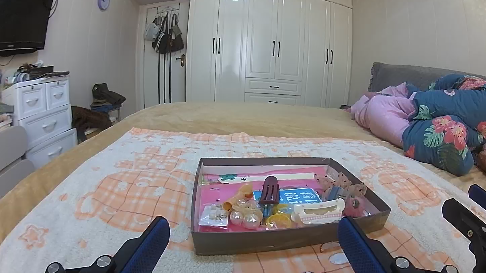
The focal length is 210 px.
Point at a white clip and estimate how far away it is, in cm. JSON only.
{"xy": [318, 212], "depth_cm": 26.4}
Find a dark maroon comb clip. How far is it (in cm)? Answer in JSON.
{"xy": [270, 191], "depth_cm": 35.5}
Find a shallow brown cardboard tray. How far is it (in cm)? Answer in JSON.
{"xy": [286, 241], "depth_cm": 24.3}
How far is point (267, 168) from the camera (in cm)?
45.1
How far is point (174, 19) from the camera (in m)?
2.494
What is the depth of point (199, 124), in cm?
84.2
